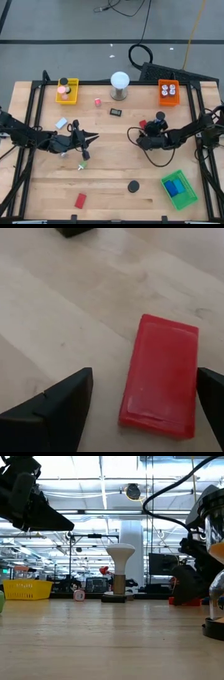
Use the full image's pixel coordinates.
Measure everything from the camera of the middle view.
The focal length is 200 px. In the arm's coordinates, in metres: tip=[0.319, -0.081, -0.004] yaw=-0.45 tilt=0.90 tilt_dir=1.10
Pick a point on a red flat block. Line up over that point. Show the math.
Red flat block: at (163, 374)
Where the gripper would land: (143, 375)
Error right in the picture ≈ 0.010 m
Error up in the picture ≈ -0.002 m
Picture right, in the arm's axes = (cos(yaw), sin(yaw)) = (cos(-0.45), sin(-0.45)) = (0.900, -0.435)
Picture up, in the arm's axes = (-sin(yaw), cos(yaw)) = (0.435, 0.900)
Move = error right × picture right + error up × picture up = 0.010 × (0.900, -0.435) + (-0.002) × (0.435, 0.900) = (0.008, -0.006) m
New position = tip + move = (0.319, -0.081) + (0.008, -0.006) = (0.327, -0.087) m
Distance to move = √(0.008² + (-0.006)²) = 0.010 m
Lined up to begin with (within 0.02 m)? 0.010 < 0.02, so yes
